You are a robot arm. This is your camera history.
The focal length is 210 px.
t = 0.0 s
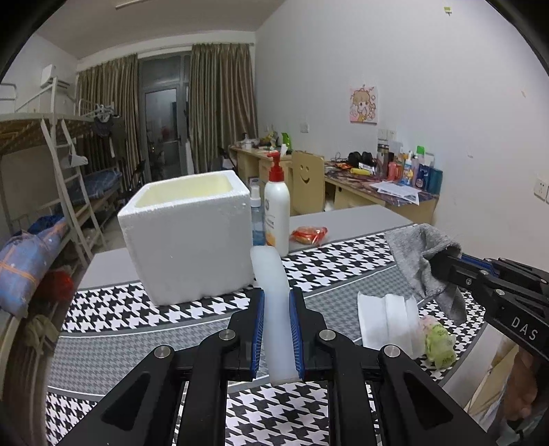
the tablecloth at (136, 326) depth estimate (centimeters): 24.0
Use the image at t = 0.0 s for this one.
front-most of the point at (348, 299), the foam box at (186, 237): foam box at (186, 237)
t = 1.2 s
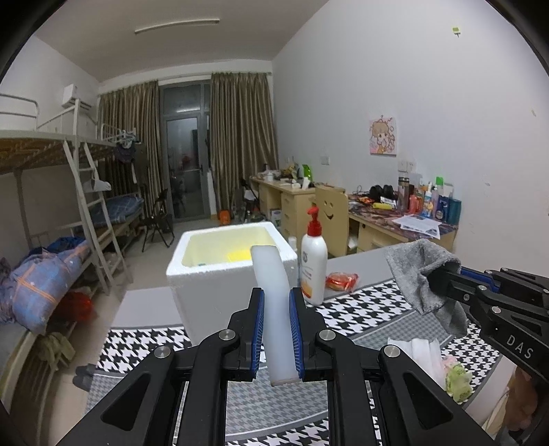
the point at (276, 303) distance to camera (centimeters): 12.2
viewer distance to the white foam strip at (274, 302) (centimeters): 12.2
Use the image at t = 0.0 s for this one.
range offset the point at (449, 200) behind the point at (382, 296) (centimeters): 61.6
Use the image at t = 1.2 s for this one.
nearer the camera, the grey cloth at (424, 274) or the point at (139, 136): grey cloth at (424, 274)
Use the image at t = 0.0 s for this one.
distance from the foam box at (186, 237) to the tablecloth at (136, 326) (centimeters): 16.5
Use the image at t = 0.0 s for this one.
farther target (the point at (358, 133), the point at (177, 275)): point at (358, 133)
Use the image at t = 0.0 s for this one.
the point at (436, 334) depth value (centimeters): 18.3
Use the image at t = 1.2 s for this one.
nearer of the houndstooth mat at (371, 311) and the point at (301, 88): houndstooth mat at (371, 311)
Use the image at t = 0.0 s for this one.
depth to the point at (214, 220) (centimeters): 25.8
